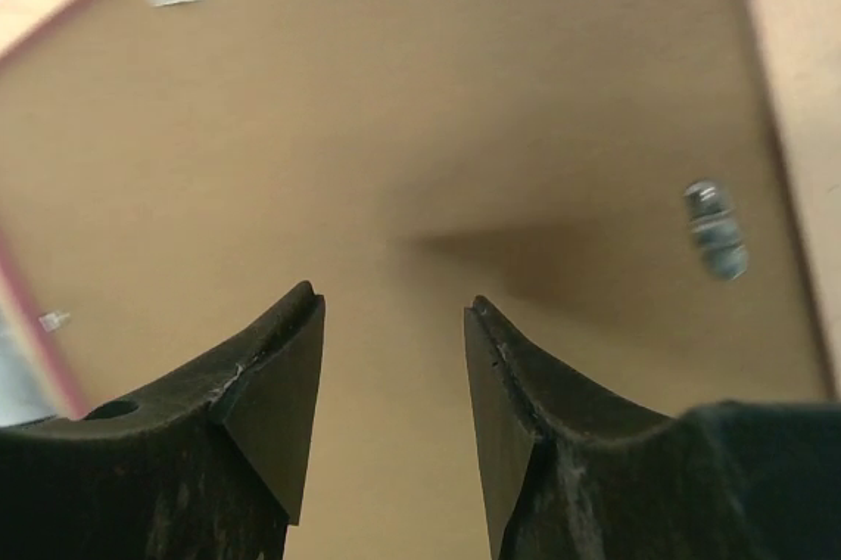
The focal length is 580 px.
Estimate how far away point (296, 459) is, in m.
0.13
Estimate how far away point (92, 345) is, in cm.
28.2
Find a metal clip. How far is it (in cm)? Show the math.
Pixel: (718, 232)
Endpoints: (696, 184), (734, 279)
Apparent size = √((734 - 696)² + (279 - 184)²) = 102 px
Real size ≈ 2.6 cm
Depth = focal length × real size / apparent size = 580 × 2.6 / 102 = 14.8 cm
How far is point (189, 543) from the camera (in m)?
0.07
